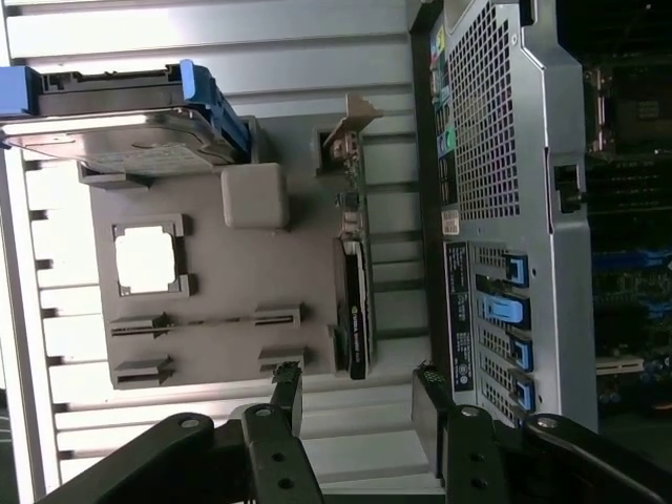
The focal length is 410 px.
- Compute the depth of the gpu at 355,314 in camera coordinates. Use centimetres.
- 26 cm
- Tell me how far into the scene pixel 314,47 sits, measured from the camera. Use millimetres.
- 329 mm
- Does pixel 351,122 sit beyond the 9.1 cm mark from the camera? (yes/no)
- yes
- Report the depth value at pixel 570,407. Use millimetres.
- 173 mm
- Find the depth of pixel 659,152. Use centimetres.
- 32 cm
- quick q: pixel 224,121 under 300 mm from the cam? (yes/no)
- yes
